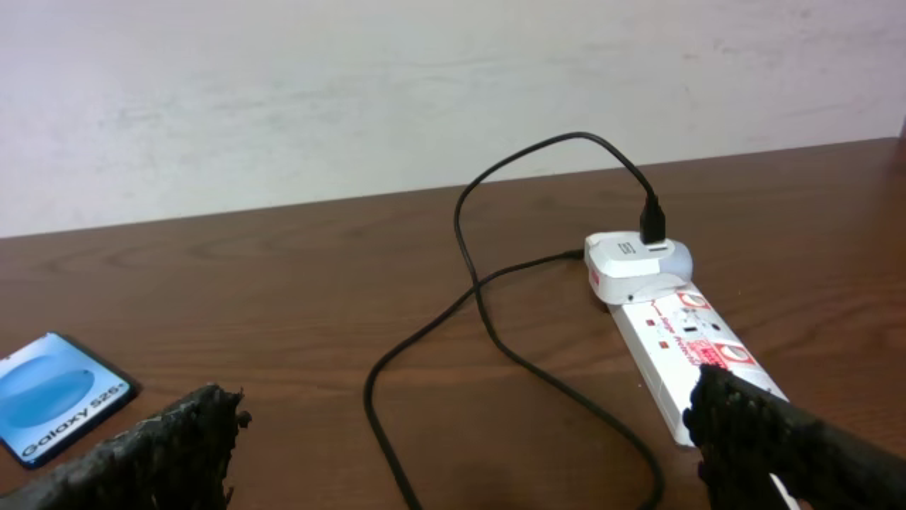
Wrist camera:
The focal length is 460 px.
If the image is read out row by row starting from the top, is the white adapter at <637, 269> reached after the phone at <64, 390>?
No.
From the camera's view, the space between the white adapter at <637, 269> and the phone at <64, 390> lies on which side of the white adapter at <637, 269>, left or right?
Left.
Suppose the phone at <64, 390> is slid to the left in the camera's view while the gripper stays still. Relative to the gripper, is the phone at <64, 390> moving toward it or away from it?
Away from it.
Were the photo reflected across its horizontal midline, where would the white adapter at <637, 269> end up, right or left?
Right.
